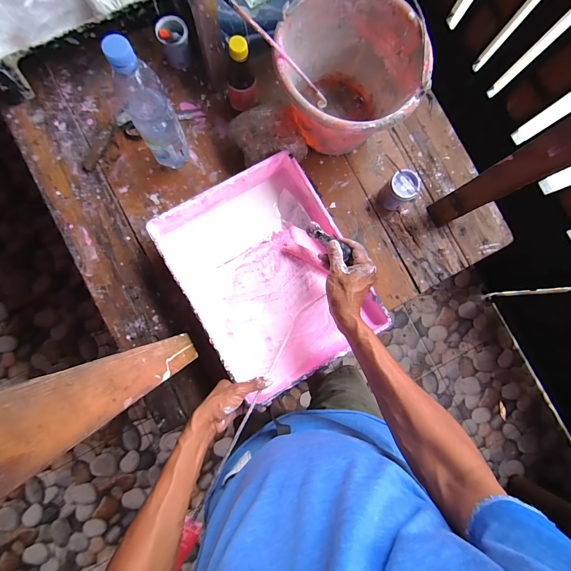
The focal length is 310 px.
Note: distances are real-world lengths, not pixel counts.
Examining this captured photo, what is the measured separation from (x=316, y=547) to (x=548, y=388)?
1.543 m

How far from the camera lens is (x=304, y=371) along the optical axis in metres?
0.520

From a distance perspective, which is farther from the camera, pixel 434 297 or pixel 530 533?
pixel 434 297

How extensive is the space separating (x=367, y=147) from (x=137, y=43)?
0.502 m

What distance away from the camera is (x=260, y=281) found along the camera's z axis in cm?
55.2

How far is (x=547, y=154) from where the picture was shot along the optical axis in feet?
1.236

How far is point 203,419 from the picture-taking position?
0.435 meters

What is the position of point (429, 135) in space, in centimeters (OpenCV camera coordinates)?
(30.4, -31.6, 64.3)

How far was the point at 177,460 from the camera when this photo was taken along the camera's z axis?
392 millimetres

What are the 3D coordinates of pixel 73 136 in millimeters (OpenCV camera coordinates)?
(-414, -291, 597)

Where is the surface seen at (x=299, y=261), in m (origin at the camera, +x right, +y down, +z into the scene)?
(0.026, -0.044, 0.561)

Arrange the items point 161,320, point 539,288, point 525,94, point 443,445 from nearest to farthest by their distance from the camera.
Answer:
point 443,445, point 161,320, point 525,94, point 539,288

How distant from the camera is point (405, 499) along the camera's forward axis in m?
0.320

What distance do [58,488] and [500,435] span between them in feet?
6.163

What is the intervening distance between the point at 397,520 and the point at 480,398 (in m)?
1.361

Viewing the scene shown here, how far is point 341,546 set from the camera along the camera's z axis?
22.9 cm

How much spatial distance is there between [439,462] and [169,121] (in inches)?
23.78

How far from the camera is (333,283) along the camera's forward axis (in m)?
0.434

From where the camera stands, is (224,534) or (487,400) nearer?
(224,534)

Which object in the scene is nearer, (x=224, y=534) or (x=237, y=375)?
(x=224, y=534)

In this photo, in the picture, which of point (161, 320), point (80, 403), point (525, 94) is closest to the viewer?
point (80, 403)

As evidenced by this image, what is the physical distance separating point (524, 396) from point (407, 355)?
1.891 feet

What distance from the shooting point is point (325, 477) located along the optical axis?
0.310 meters
